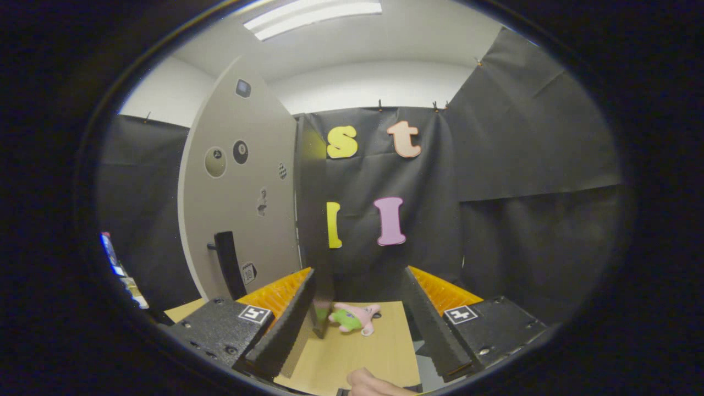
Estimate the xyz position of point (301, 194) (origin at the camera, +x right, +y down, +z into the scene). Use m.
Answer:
(-0.151, -0.031, 0.465)

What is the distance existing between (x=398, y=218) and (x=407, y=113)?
2.146 ft

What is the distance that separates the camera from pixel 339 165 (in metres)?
0.90

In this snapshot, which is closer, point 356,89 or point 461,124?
point 461,124

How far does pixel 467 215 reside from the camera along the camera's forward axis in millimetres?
745

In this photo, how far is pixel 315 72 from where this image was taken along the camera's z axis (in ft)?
4.64

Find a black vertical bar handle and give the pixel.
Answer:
[227,264]

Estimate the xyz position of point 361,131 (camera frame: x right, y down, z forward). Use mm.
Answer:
(19, -447, 884)

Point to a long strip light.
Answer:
(313,14)

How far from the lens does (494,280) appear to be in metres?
0.53

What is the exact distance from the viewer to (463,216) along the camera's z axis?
76.9 cm

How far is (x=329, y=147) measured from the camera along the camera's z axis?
0.90m

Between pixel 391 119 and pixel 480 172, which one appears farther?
pixel 391 119

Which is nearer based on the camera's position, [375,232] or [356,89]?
[375,232]

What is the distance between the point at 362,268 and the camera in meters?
0.86

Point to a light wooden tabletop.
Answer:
(357,352)

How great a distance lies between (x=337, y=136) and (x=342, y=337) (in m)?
1.07

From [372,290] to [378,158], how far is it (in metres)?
0.78

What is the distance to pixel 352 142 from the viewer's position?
0.88 metres

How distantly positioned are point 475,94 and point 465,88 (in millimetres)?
94
